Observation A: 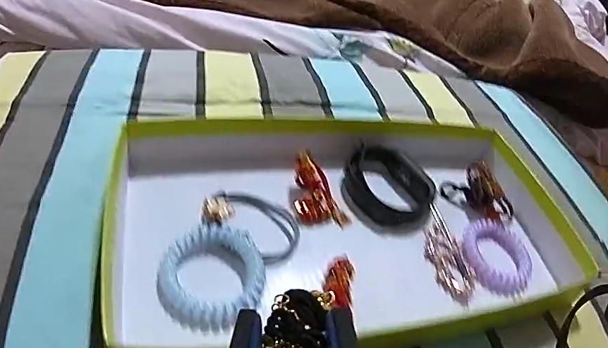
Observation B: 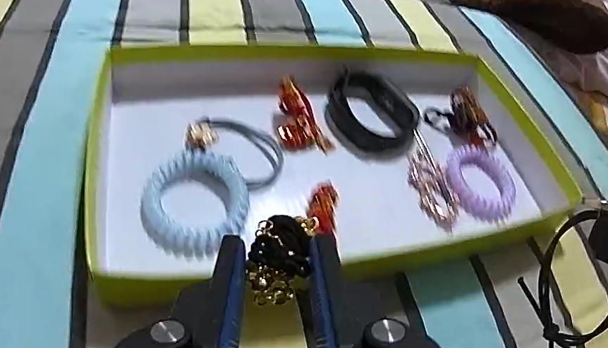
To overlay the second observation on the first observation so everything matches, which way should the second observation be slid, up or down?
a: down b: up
a
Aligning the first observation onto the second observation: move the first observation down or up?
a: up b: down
a
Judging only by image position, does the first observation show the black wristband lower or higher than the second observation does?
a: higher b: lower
b
